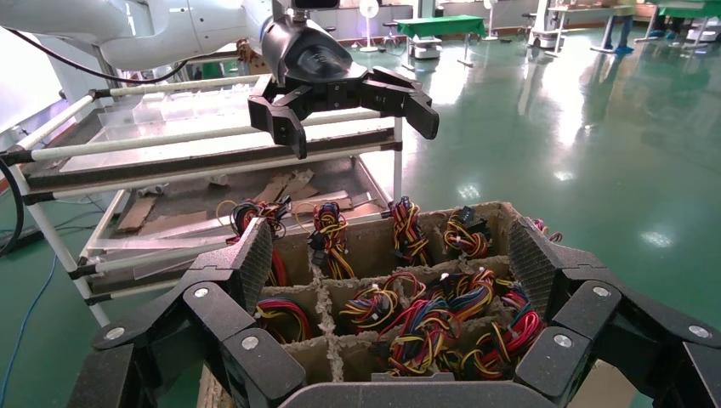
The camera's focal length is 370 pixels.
> Find the distance between the white-tube rack at (169,161) and the camera. (Unit: cm) Roughly is fine.
101 cm from the camera.
> which is nearer, the point at (386,18) or the power supplies at (425,319)
The power supplies at (425,319), by the look of it.
> Depth to the point at (316,48), please. (Unit: cm) Roughly is fine.
I'd say 34 cm.
> Estimate how far from the lens the point at (97,169) is. (Unit: cm) Roughly is fine.
About 97 cm.
> I need to know if the point at (190,145) is closer than 45 cm to the camera. True or false?
false
> How far off is the point at (434,344) from whoever took this picture in cm? Roughly is fine.
35 cm, roughly.
> The power supplies at (425,319) to the white-tube rack at (169,161), how far in cm? Roughly is fine.
I get 91 cm.
> Please report the distance between the lens and the point at (420,300). (Unit: cm) Roughly is fine.
The depth is 37 cm.
